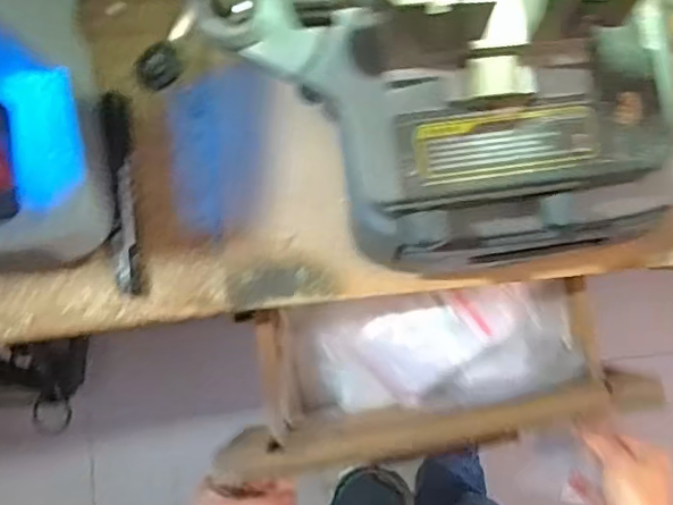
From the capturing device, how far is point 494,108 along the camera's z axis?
0.342 m

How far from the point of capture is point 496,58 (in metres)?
0.336

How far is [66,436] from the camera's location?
1.164 m

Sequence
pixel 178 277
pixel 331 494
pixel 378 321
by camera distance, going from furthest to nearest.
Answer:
pixel 331 494 → pixel 378 321 → pixel 178 277

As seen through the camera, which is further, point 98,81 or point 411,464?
point 411,464

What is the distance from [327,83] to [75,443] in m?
1.005

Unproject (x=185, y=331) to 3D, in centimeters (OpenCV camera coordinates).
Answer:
(-26.0, 14.2, 120.7)

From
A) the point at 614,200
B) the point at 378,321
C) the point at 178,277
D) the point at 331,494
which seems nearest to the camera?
the point at 614,200

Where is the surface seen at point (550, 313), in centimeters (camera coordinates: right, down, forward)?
(19.4, 5.6, 55.0)

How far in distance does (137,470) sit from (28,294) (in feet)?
2.624

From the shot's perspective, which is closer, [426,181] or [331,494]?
[426,181]

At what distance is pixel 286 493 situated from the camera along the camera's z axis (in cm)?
52.4

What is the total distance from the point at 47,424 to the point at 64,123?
2.768 ft

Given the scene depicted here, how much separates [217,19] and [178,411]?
96.7 centimetres

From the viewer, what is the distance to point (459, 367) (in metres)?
0.540

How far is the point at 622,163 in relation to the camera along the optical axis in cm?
34.6

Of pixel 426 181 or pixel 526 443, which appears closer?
pixel 426 181

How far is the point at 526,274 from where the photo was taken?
47.2 centimetres

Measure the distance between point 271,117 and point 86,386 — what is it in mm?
843

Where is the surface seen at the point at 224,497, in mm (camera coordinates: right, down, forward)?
(-79, 181, 496)

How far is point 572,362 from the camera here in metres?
0.528

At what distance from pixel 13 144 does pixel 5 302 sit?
4.36 inches

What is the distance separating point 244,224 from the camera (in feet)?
1.563
